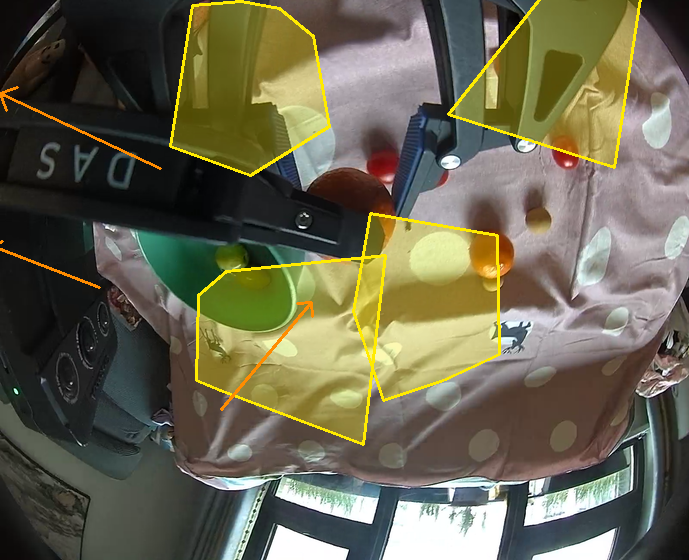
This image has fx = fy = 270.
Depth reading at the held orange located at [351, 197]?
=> Somewhere near 3.8 in.
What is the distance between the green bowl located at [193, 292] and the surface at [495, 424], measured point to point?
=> Estimated: 22.9 in.
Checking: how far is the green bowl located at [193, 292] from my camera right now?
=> I'd estimate 12.2 in.
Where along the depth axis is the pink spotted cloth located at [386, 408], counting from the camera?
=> The depth is 18.7 in.
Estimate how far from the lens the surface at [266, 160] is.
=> Approximately 3.0 in.
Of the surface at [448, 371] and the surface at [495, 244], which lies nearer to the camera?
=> the surface at [495, 244]
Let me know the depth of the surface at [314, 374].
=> About 20.0 in.
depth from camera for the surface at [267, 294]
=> It's roughly 12.6 in from the lens.
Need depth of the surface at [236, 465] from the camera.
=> The depth is 20.9 in.
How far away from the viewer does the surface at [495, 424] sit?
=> That's 15.9 in.
